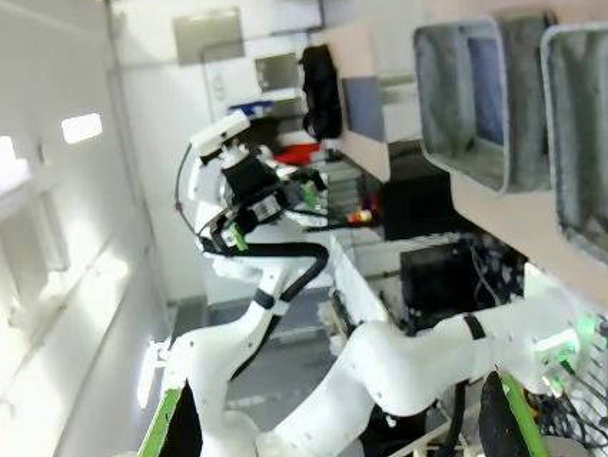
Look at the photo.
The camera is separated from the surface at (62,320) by 3.25 metres.
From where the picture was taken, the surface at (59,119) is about 3.85 metres away.
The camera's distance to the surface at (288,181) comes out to 0.63 metres.
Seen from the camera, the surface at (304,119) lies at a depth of 2.59 metres.
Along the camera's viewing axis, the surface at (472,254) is 2.94 metres out.
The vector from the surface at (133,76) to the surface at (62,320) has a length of 3.98 metres.
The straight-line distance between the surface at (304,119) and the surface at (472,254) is 1.24 metres.
